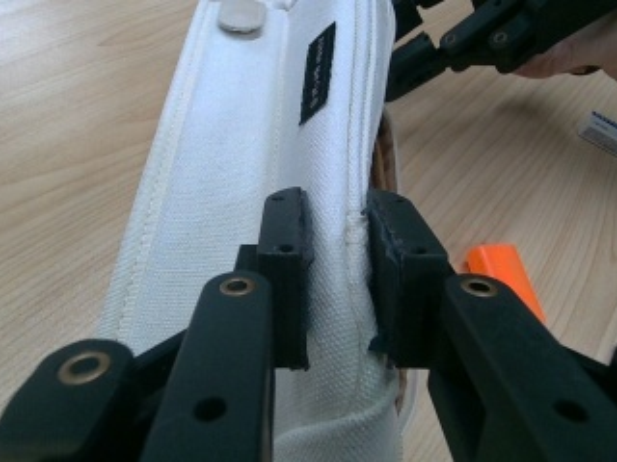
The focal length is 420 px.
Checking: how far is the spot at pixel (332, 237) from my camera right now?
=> Close to 0.104 metres.
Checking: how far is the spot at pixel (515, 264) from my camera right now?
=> Close to 0.197 metres.
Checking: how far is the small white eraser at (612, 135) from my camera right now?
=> Close to 0.272 metres.
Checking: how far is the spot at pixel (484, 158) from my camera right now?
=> Close to 0.251 metres.
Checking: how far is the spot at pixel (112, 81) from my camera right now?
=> Close to 0.219 metres.
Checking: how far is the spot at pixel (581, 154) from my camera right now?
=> Close to 0.273 metres.
